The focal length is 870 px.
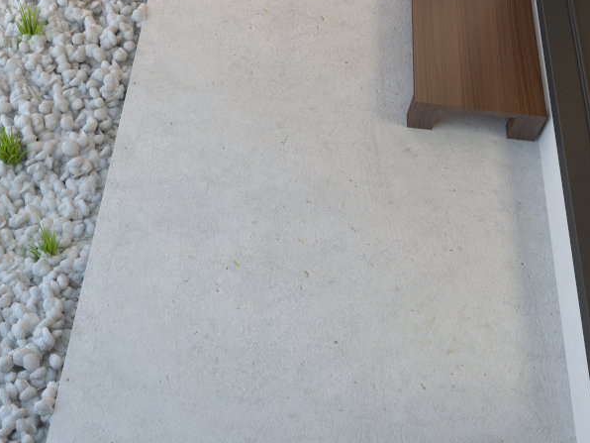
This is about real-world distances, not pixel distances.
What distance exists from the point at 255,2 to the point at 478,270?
1.08m

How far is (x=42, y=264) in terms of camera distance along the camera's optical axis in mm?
2071

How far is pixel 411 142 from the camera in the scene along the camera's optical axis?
95.3 inches

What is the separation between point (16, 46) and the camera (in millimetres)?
2487

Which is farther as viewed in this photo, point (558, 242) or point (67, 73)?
point (67, 73)

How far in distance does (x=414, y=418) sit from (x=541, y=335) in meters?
0.39

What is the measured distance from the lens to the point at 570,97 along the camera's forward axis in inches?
94.1

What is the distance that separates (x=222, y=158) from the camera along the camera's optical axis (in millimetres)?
2314

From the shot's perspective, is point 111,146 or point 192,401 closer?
point 192,401

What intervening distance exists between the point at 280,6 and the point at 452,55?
55 centimetres

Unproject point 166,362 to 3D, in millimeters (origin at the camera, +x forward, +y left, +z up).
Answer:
(1953, 290, -318)

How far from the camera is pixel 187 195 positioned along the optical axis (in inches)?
87.8

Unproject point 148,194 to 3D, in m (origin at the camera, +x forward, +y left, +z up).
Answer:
(2.22, 0.37, 0.07)

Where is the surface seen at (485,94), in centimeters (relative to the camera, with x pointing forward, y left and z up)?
(241, -51, 34)

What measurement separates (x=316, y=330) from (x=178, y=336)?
0.32m

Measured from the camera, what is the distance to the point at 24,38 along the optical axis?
2473 mm

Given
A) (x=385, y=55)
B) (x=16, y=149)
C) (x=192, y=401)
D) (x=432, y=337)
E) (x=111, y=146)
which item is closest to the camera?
(x=192, y=401)

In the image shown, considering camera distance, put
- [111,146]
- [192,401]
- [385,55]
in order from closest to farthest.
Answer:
[192,401] < [111,146] < [385,55]

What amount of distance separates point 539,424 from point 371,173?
0.76 m

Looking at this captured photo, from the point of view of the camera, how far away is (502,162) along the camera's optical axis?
242cm

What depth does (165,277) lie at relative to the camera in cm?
208

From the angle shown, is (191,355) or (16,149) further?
(16,149)

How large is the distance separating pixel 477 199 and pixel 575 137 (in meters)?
0.29
